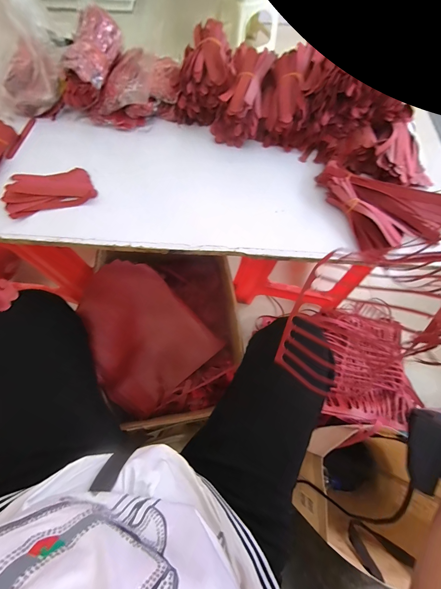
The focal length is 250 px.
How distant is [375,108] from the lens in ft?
1.547

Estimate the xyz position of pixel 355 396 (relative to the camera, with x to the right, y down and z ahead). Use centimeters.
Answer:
(37.5, 28.2, 69.6)

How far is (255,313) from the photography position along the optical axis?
0.893 m

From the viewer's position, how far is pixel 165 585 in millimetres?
179

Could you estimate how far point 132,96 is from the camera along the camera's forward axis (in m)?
0.479

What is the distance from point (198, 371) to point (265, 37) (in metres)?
1.799

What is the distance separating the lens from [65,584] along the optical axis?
0.160 metres

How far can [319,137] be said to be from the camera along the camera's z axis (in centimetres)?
50.6

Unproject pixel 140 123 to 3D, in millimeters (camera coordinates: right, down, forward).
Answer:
(-174, -372, 545)

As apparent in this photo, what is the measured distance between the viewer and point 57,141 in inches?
21.54

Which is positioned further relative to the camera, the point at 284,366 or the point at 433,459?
the point at 284,366

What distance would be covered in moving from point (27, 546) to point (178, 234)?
0.575m

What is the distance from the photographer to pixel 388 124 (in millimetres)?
483

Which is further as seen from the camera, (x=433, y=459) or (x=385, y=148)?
(x=385, y=148)

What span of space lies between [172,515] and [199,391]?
43.8 centimetres

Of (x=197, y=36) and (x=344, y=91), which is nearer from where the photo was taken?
(x=344, y=91)

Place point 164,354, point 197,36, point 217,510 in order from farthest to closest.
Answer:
point 164,354 → point 197,36 → point 217,510

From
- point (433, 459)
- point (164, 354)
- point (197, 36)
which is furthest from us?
point (164, 354)

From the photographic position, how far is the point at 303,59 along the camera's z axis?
47.0cm

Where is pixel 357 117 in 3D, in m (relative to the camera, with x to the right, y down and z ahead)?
(0.268, -0.345, 0.488)

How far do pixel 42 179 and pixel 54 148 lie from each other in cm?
11.9

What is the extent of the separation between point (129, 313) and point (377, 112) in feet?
2.326

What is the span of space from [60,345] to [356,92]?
0.718 m
